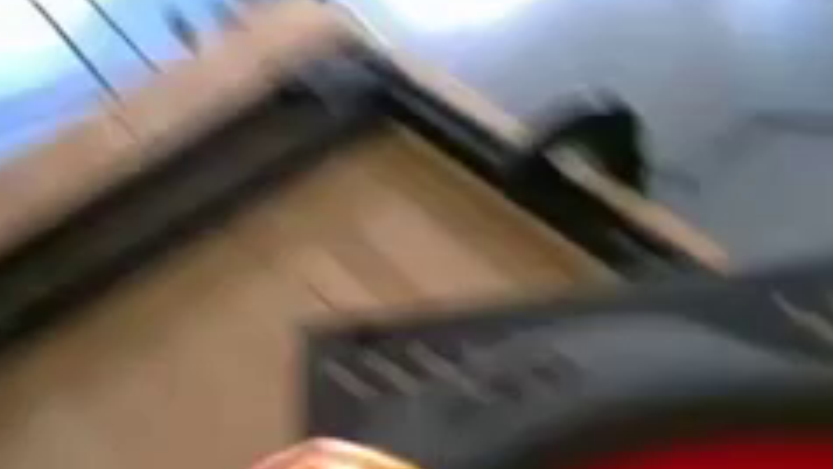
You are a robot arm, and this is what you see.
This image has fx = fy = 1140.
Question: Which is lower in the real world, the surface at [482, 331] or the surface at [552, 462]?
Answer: The surface at [482, 331] is lower.

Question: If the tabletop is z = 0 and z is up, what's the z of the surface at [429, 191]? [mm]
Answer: Its height is 0 mm.

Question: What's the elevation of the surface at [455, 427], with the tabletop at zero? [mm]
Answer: It's 234 mm up.

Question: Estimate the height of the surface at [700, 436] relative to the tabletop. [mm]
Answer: Its height is 227 mm.

